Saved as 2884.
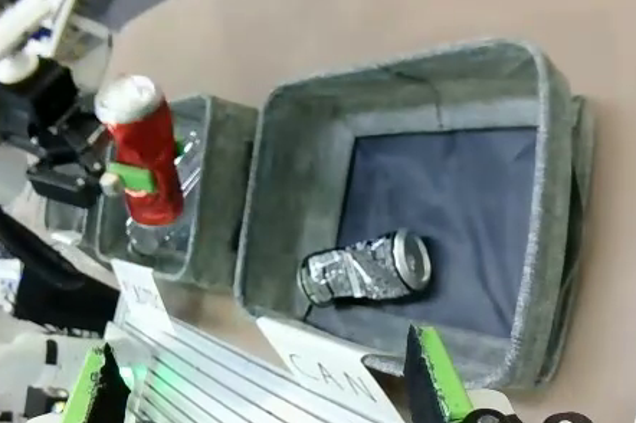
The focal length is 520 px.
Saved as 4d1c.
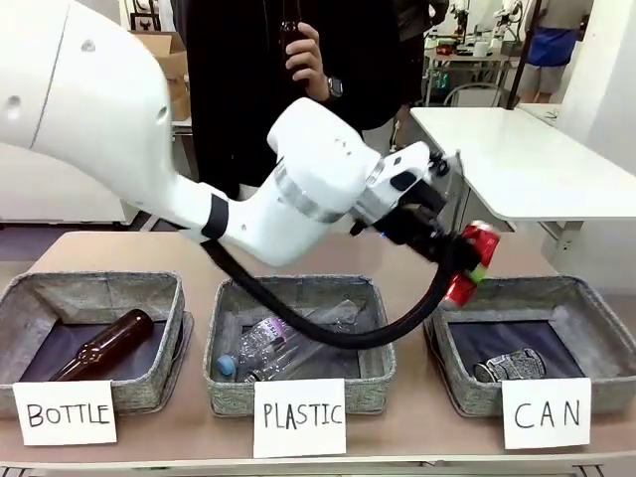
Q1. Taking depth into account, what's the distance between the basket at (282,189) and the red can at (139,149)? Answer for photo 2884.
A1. 6.7 in.

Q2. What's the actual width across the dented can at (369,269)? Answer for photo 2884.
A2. 1.9 in.

